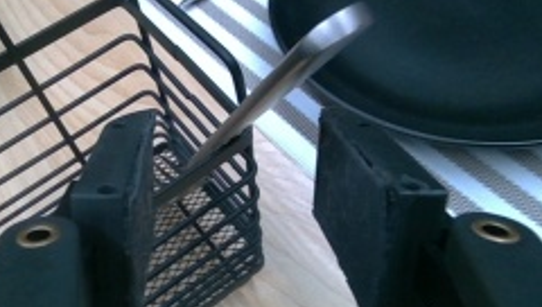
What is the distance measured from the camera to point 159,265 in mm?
236

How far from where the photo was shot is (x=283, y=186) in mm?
265

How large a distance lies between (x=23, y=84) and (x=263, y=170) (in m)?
0.182

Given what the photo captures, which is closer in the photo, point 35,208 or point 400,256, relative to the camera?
point 400,256

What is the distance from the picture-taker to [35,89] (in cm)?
16.2

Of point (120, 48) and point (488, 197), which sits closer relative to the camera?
point (488, 197)

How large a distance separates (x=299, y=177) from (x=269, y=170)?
1.6 centimetres

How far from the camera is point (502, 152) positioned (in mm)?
273

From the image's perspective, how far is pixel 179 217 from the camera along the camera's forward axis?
251 mm

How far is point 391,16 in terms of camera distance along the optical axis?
1.050ft

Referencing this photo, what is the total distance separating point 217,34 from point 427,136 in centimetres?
15.6

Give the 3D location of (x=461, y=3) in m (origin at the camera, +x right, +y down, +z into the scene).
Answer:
(0.119, -0.095, 0.323)

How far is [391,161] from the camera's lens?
84 mm

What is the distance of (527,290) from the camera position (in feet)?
0.207

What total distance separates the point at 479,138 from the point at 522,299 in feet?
0.648

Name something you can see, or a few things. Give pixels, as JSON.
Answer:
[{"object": "utensil handle", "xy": [272, 86]}]

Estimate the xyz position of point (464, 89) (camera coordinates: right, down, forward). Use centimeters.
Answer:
(10.5, -3.6, 28.7)

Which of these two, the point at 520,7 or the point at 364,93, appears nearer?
the point at 364,93
